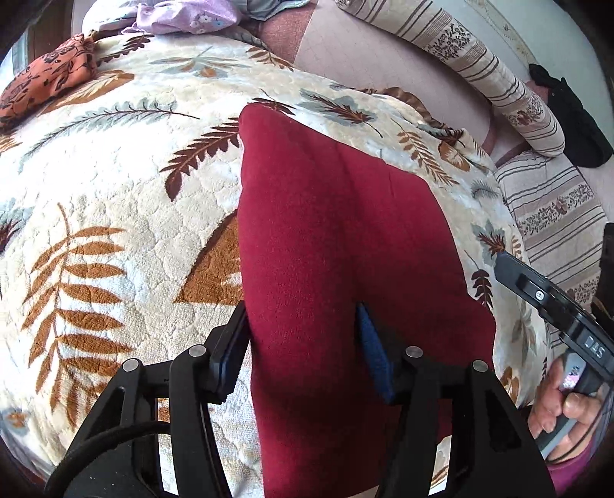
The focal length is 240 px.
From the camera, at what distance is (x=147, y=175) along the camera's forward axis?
6.55 inches

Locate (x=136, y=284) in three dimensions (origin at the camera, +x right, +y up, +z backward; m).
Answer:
(-0.111, -0.022, -0.127)

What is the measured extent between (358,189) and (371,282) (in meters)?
0.07

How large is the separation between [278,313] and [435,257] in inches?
5.02

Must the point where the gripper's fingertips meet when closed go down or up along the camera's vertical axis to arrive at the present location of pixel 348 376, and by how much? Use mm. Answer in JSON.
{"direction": "down", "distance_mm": 20}

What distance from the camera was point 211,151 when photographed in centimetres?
20.7

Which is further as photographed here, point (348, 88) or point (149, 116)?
point (348, 88)

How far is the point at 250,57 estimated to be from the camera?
341mm

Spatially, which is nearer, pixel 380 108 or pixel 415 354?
pixel 415 354

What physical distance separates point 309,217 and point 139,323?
0.12 meters

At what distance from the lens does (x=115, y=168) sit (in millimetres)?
155

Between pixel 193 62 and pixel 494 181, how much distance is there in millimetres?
848

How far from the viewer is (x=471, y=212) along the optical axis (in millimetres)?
366

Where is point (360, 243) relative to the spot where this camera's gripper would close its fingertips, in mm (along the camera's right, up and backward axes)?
(35, 39, -12)

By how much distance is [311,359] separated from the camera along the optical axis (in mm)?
90

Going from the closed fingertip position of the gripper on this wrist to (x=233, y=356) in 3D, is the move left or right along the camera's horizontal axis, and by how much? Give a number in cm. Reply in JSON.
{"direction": "left", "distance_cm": 2.7}

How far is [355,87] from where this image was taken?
45.9 cm

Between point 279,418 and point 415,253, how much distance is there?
135 mm

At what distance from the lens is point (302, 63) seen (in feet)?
1.34

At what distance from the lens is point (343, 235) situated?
0.426 ft

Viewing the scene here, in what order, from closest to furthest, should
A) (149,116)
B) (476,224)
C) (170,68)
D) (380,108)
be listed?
(149,116)
(170,68)
(476,224)
(380,108)

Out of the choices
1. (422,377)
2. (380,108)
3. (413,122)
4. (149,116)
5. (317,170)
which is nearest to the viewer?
(422,377)

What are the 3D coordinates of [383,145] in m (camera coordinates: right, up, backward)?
(0.125, 0.167, -0.332)

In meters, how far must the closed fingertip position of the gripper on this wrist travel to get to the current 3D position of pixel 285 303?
0.04

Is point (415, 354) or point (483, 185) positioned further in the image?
point (483, 185)

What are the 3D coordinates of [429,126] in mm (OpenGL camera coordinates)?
(315, 311, -471)

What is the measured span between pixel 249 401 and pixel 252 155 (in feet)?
0.50
